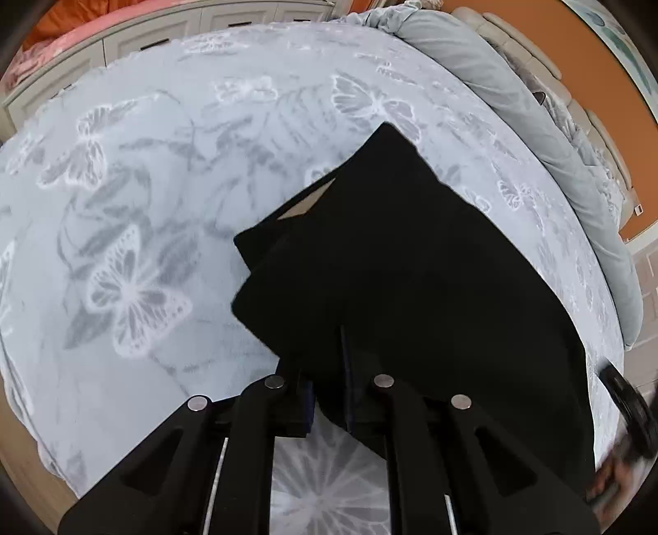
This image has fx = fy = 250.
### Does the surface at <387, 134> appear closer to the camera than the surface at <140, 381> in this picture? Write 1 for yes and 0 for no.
0

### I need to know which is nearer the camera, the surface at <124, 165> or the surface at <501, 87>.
The surface at <124, 165> is closer to the camera.

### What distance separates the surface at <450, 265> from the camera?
Looks like 6.3 inches.

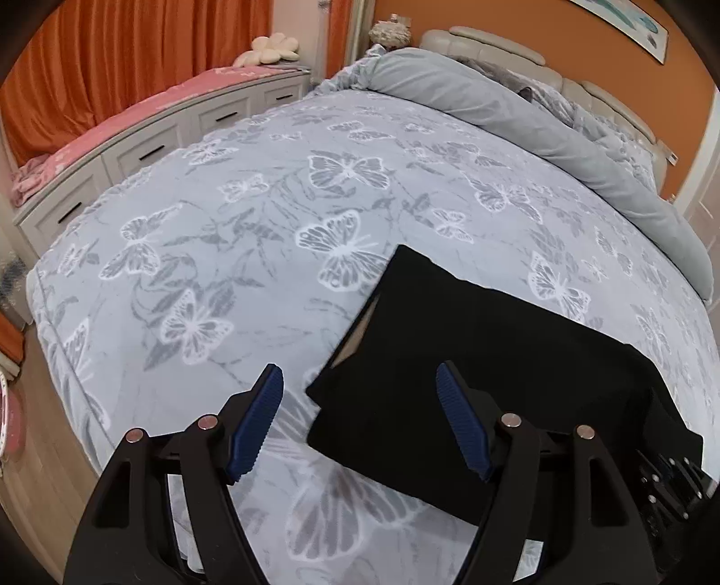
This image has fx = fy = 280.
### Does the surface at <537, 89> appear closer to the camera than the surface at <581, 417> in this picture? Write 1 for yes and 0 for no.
0

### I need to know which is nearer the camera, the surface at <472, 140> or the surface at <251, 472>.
The surface at <251, 472> is closer to the camera.

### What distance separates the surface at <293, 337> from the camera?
Looks like 8.5 inches.

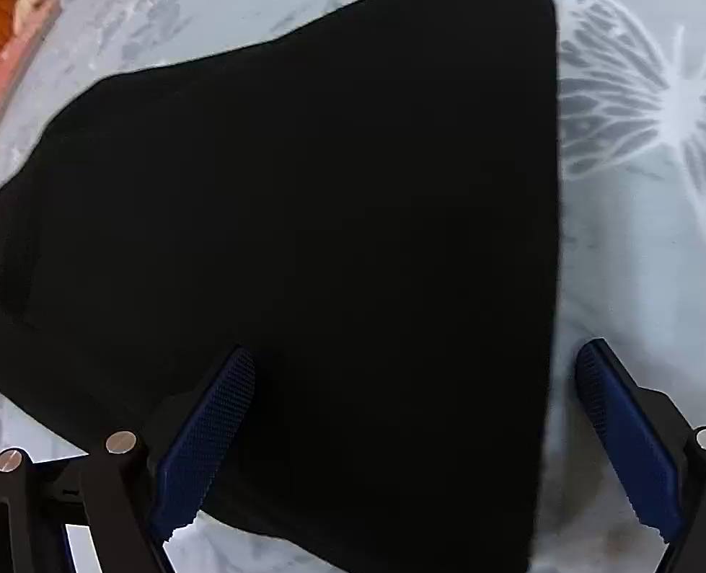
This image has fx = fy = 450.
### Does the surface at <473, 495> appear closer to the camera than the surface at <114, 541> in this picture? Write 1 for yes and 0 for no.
0

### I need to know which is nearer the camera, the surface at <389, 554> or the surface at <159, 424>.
The surface at <159, 424> is closer to the camera.

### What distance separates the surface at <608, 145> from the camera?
Looks like 4.5 inches.

